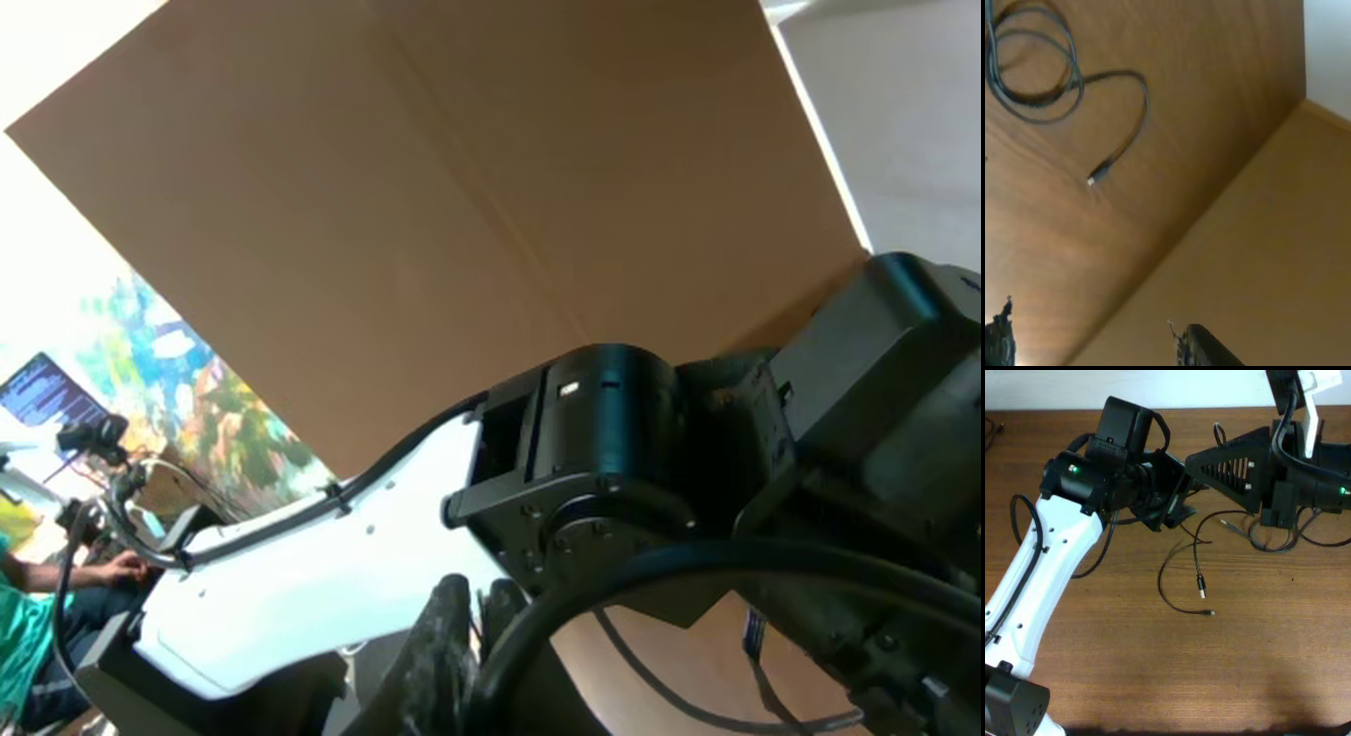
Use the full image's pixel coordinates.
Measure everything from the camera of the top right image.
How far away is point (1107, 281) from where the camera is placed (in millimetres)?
767

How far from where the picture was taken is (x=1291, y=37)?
707 mm

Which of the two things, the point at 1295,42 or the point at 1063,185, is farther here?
the point at 1295,42

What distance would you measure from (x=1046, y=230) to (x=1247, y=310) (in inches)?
18.25

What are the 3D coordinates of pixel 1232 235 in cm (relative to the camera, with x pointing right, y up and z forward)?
(12.7, -10.8, 88.6)

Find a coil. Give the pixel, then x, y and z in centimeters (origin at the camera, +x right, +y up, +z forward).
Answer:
(1033, 69), at (-12.0, 10.1, 36.7)

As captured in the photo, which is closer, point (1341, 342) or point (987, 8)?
point (987, 8)

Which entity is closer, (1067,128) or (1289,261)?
(1067,128)

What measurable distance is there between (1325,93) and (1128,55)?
1.772 ft

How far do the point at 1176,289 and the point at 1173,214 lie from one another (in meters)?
0.18

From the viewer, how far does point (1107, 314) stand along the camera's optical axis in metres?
0.87

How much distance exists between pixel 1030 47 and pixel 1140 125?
0.21m

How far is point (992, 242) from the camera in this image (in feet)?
1.52

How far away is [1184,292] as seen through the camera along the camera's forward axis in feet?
2.88

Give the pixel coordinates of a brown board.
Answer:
(1316, 259)

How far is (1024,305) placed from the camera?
60.3cm

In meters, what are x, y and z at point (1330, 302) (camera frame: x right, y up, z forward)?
(0.284, -0.213, 0.793)

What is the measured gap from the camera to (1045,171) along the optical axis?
46.1 cm

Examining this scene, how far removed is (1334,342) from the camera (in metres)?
0.77
